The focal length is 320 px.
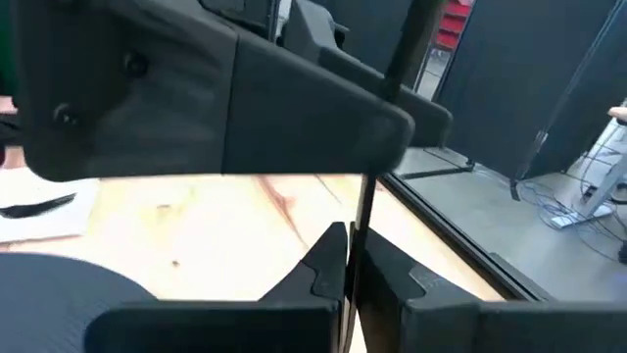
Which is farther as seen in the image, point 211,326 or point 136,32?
point 136,32

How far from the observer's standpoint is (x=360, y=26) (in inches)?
58.48

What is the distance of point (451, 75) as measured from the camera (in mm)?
2626

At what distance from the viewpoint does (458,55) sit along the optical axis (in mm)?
2547

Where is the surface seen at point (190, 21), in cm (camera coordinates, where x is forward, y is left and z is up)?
(6.8, 2.7, 3.4)

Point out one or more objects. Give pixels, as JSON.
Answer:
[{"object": "thin dark spoon", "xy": [364, 211]}]

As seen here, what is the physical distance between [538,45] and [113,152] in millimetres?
2807

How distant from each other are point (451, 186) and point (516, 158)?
2.221ft

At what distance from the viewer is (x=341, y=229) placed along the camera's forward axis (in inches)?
3.79

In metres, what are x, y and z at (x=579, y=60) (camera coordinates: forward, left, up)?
(2.082, -1.745, 0.782)

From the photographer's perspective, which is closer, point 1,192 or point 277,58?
point 277,58

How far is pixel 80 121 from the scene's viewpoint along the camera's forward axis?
7.5cm

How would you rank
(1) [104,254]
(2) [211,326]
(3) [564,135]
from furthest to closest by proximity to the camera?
1. (3) [564,135]
2. (1) [104,254]
3. (2) [211,326]

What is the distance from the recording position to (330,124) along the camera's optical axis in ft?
0.223

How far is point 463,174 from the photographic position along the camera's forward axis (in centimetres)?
252.5

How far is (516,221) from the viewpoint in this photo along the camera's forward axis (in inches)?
81.06

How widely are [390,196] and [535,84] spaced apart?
241.0 cm

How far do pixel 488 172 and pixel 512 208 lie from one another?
1.712 ft
